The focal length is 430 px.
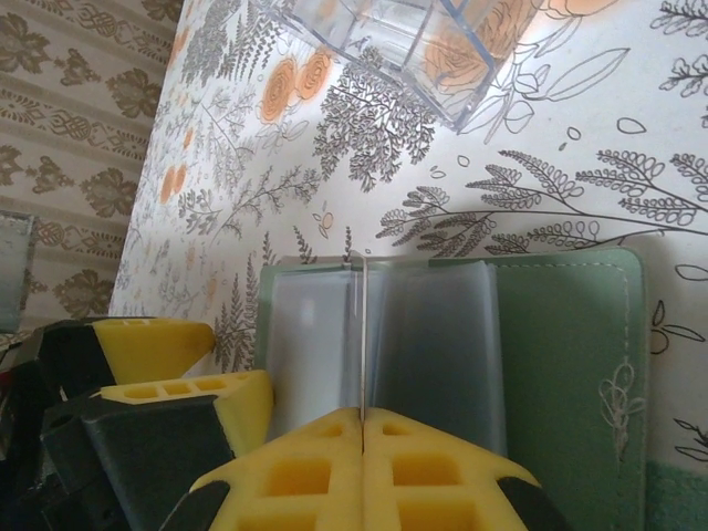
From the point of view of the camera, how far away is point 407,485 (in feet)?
0.23

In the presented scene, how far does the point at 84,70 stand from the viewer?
1.807 ft

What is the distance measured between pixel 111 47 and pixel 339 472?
674mm

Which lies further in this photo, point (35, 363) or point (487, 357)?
point (35, 363)

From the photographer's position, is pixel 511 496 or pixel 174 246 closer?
pixel 511 496

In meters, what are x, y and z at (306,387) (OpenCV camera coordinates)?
(-0.018, 0.044, 0.156)

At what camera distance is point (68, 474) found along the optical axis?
0.12 meters

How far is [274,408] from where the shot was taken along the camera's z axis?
0.561ft

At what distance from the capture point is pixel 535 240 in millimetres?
112

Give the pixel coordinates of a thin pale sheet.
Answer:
(363, 332)

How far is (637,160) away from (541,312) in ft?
0.13

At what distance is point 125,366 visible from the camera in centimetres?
23.3

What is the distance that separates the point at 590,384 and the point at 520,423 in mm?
19

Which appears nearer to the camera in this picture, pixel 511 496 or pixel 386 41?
pixel 511 496

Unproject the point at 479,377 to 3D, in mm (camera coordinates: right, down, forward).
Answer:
(30, 28, 106)

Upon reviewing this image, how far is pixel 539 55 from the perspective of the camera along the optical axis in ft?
0.40

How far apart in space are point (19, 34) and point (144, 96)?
0.465ft

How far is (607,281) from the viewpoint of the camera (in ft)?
0.30
